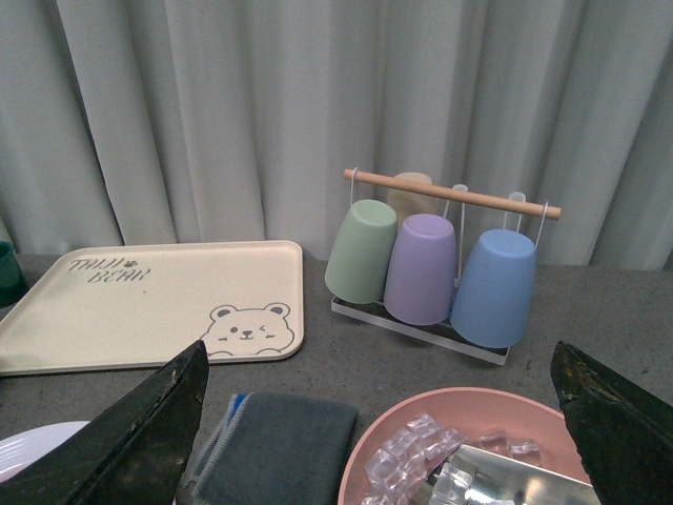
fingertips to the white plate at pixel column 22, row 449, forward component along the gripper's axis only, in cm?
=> Approx. 15.2 centimeters.
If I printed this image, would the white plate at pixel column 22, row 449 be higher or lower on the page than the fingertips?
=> Lower.
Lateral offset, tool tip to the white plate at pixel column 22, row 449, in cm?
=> Left by 28.1 centimeters.
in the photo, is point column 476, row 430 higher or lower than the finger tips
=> Lower.
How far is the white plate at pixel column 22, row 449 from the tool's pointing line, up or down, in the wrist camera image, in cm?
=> Down by 25.5 centimeters.
